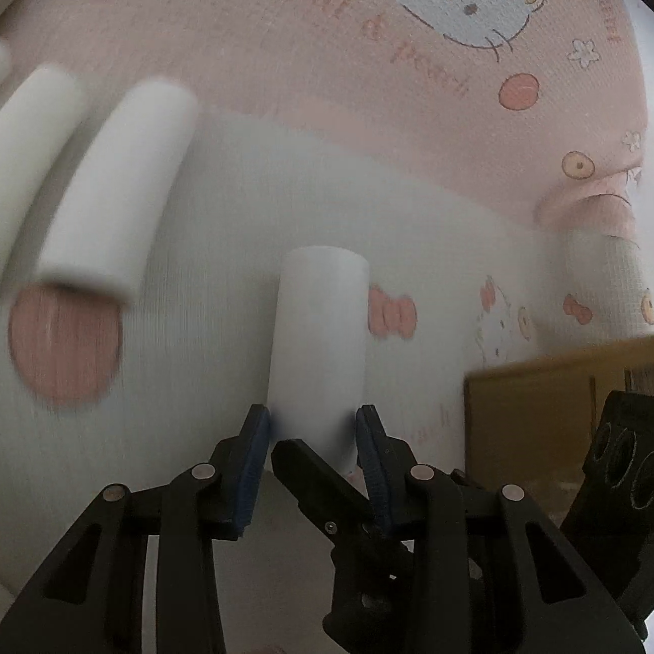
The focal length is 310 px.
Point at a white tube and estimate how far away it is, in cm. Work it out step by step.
Location: (321, 342)
Edge pixels: (271, 354), (365, 363)
Span in pixels = √((365 - 271)² + (363 - 354)²) = 94 px
Real span ≈ 4.0 cm
Distance from the camera = focal length × real span / span in pixels = 310 × 4.0 / 94 = 13.2 cm
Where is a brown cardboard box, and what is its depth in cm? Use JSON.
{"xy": [560, 402], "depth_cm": 17.9}
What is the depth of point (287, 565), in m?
0.13
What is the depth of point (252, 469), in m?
0.08
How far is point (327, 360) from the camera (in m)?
0.12
